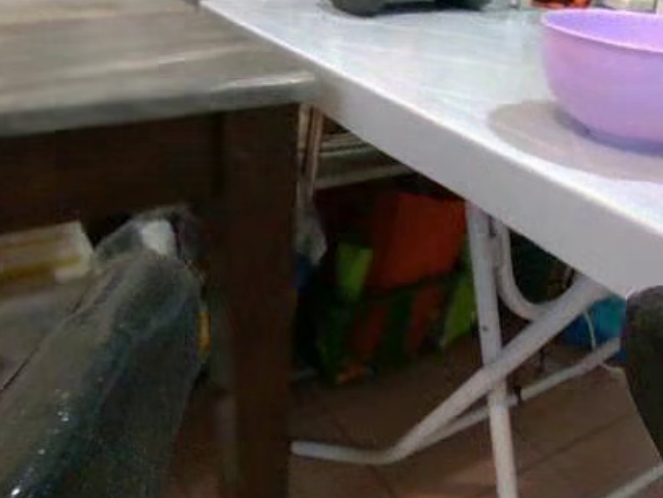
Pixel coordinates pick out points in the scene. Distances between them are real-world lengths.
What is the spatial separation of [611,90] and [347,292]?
0.688 metres

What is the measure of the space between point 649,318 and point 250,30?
588mm

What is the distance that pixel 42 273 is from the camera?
96.3 centimetres

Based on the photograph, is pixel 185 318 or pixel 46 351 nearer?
pixel 46 351

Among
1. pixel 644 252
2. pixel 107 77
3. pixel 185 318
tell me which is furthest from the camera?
pixel 107 77

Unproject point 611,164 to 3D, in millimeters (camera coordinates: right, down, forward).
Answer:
(164, -49, 377)

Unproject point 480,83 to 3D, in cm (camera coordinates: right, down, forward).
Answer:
(11.6, -12.9, 50.9)

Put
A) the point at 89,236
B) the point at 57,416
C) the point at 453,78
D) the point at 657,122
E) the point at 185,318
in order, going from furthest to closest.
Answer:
the point at 89,236 > the point at 453,78 > the point at 657,122 > the point at 185,318 > the point at 57,416

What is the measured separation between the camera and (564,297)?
66.3cm

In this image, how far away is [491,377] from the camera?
740 mm

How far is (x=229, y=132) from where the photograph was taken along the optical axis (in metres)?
0.471

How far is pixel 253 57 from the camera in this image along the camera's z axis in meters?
0.511

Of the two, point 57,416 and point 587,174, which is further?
point 587,174

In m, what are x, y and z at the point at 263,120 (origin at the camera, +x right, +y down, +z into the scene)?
(-0.048, -0.092, 0.481)

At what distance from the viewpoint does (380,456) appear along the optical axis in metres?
0.922

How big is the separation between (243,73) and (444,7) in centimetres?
40.4

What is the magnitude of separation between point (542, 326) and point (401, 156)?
32.3cm

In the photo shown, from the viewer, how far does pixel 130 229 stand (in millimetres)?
996

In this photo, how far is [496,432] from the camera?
0.761 m

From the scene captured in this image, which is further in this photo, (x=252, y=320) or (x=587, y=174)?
(x=252, y=320)

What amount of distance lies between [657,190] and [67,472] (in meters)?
0.354

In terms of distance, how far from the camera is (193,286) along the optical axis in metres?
0.098

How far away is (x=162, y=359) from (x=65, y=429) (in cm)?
2.1
